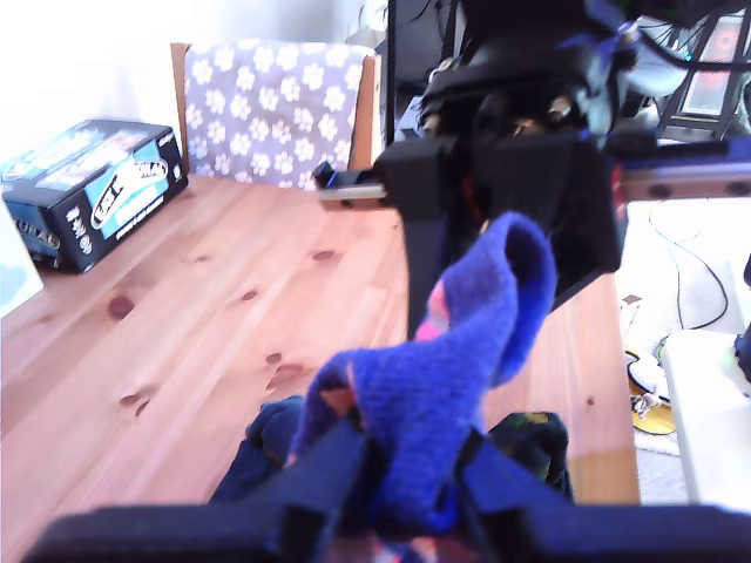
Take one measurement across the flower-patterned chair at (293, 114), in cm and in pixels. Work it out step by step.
Real size ≈ 31.8 cm
Opposite edges: (180, 114), (378, 114)
Apparent size = 378 - 180 = 198 px
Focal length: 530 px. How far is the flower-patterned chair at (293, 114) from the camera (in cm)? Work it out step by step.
Distance from the camera = focal length * real size / apparent size = 530 * 31.8 / 198 = 85.1 cm
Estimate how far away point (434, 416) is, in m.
0.095
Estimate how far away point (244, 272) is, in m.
0.627
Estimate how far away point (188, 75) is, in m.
0.813
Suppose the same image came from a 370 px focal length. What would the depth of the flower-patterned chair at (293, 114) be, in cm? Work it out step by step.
Distance from the camera = focal length * real size / apparent size = 370 * 31.8 / 198 = 59.4 cm
